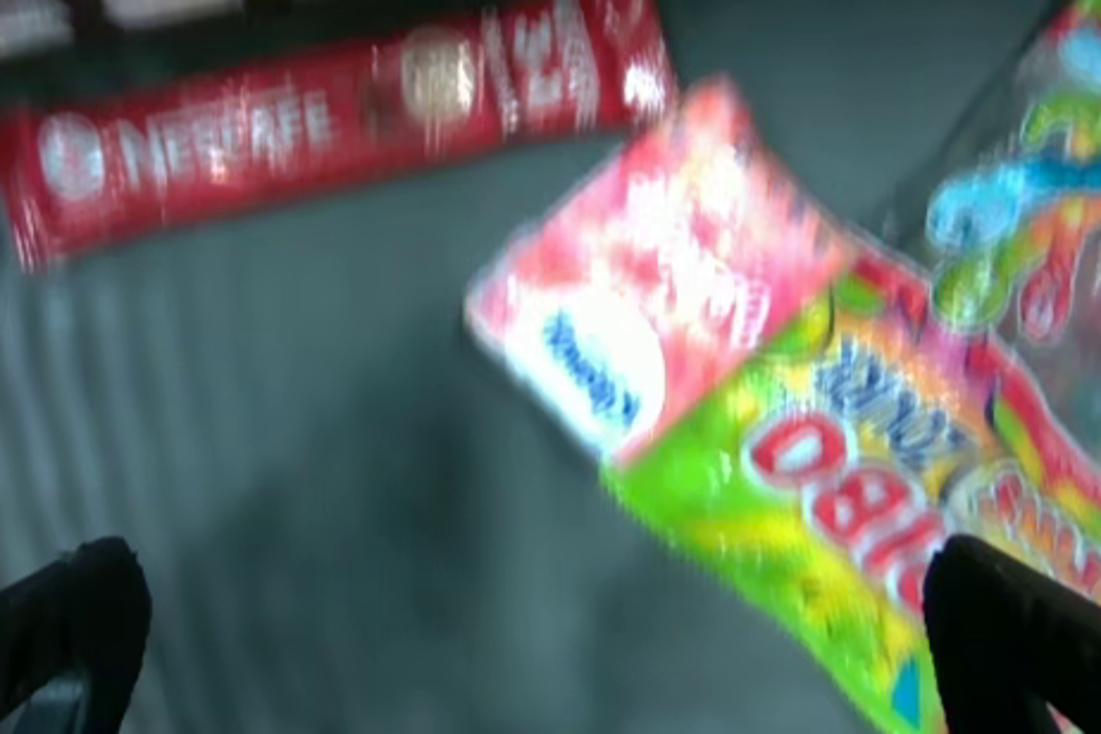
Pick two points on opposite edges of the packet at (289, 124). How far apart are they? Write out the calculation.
Actual span ~ 15.5 cm
Edge pixels: (0, 193), (661, 36)
Span in pixels = sqrt((661 - 0)**2 + (193 - 36)**2) = 679 px
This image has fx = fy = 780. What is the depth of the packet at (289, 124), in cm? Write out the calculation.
Depth = focal length * actual span / span in pixels = 780 * 15.5 / 679 = 17.8 cm
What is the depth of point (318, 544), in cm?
19.3
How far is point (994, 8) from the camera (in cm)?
19.0
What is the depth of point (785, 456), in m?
0.18
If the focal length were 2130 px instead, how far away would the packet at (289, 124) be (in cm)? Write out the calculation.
Depth = focal length * actual span / span in pixels = 2130 * 15.5 / 679 = 48.6 cm
